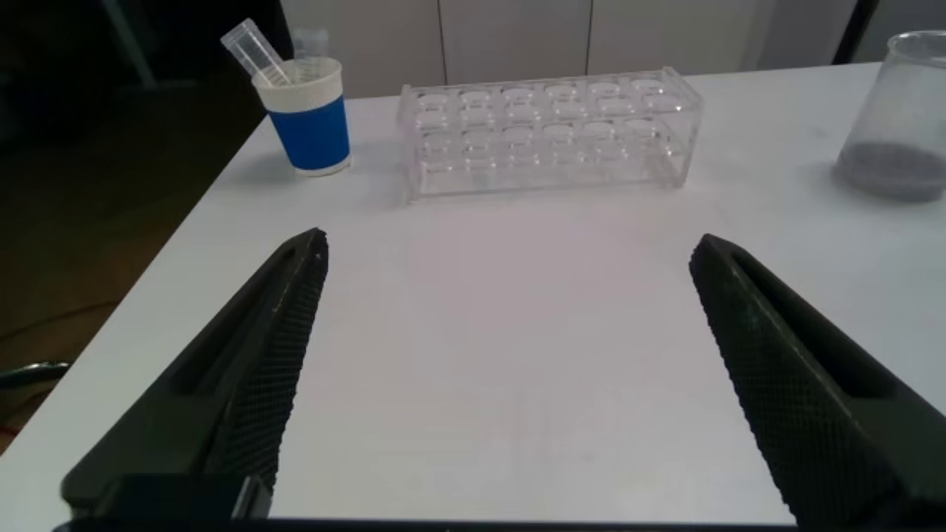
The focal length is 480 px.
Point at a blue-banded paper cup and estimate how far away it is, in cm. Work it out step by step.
Position in the image: (303, 105)
Edge pixels: (275, 128), (344, 111)
Span in the image = sqrt((344 - 275)^2 + (128 - 111)^2) = 71 px
Physical span ≈ 6.3 cm
Depth = focal length * physical span / span in the image = 480 * 6.3 / 71 = 42.6 cm
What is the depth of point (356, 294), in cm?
33.1
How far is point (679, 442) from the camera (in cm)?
23.3
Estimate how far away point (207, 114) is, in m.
2.584
